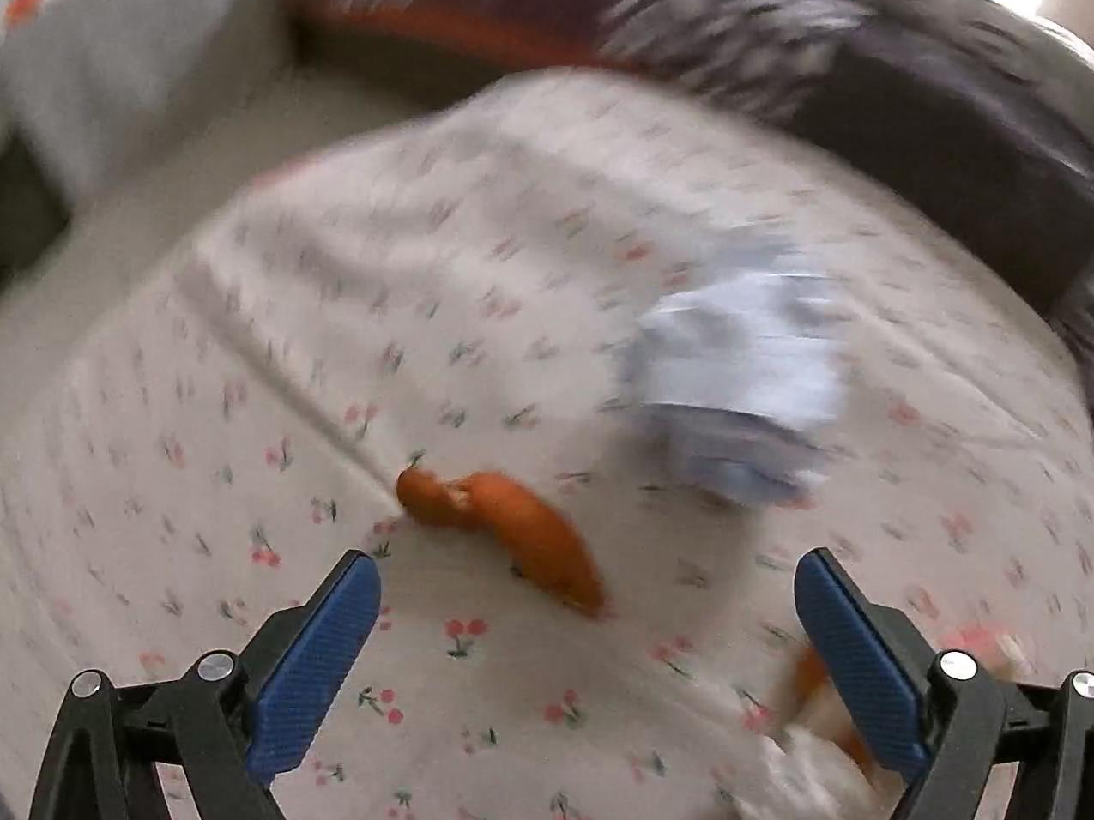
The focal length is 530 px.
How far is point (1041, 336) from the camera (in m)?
0.27
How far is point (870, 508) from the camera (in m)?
0.20
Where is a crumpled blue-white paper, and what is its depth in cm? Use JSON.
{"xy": [733, 401], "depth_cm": 15.8}
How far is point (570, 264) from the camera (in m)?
0.26
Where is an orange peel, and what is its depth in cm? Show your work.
Location: (505, 530)
Edge pixels: (406, 468), (600, 575)
Size in the image = sqrt((600 - 406)**2 + (575 - 468)**2) = 222 px
Actual size ~ 7.9 cm
Depth = focal length * actual size / size in the image = 530 * 7.9 / 222 = 18.9 cm
